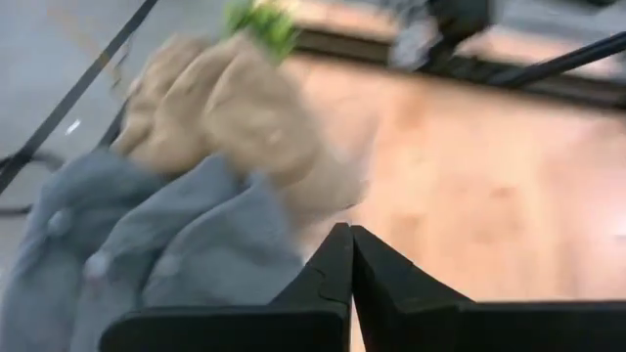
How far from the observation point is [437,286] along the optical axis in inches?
2.50

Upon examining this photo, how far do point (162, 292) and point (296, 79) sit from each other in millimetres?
439

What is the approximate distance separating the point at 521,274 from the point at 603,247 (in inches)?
5.35

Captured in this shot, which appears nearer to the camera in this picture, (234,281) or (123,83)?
(234,281)

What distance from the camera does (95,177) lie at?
0.22 m

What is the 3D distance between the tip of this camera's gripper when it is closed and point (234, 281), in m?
0.16

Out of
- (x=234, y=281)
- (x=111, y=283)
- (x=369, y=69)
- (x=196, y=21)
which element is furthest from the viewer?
(x=196, y=21)

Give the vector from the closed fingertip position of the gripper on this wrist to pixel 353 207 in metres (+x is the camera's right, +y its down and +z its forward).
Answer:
(0.044, 0.021, 0.339)

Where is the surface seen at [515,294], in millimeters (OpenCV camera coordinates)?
(254, 146, 397)

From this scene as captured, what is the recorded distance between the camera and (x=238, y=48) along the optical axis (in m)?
0.34

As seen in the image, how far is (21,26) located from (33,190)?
1.26m

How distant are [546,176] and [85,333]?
597 millimetres

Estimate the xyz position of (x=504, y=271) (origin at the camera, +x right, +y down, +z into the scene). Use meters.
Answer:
(0.248, 0.120, 0.412)

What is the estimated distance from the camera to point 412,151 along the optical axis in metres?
0.51

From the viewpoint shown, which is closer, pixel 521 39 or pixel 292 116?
pixel 292 116

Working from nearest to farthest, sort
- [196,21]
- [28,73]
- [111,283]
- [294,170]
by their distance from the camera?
[111,283], [294,170], [28,73], [196,21]

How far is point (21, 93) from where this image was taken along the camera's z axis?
161.2 centimetres

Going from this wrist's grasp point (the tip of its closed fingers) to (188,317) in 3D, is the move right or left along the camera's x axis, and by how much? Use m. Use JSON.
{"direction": "left", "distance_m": 0.024}

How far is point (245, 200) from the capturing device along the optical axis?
9.21 inches

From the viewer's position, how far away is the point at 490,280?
1.328 feet

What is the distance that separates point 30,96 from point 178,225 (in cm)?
199.1

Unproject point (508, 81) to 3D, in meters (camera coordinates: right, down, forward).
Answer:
(0.354, -0.180, 0.577)

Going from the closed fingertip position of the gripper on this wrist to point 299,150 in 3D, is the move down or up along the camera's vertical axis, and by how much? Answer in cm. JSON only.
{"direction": "up", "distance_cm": 5.0}

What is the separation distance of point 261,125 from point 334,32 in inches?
15.88

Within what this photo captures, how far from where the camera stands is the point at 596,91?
0.59 metres

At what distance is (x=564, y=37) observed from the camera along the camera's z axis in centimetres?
70.3
